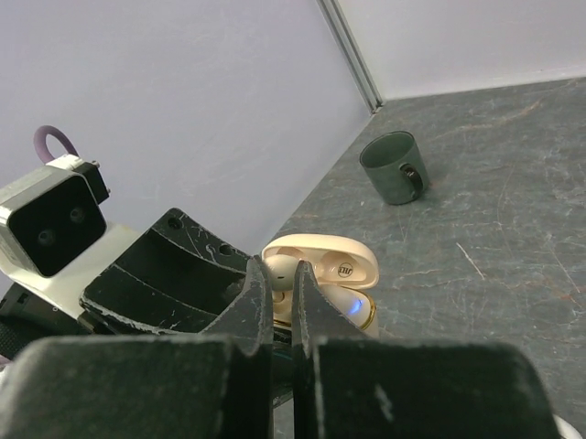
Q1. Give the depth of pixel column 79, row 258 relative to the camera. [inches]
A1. I'd estimate 7.3in.

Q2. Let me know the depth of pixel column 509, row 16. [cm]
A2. Somewhere near 59.9cm.

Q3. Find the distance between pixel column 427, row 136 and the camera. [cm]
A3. Looks like 68.0cm.

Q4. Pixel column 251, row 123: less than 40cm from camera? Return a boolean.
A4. false

